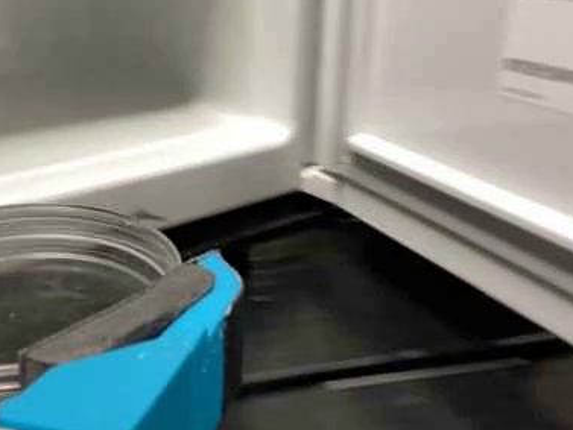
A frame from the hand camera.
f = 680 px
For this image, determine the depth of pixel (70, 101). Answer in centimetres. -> 44.7
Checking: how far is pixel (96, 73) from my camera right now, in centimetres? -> 52.1
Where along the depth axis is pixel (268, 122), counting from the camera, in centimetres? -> 40.4
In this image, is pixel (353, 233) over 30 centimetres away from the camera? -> yep
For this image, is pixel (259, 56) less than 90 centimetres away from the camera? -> yep
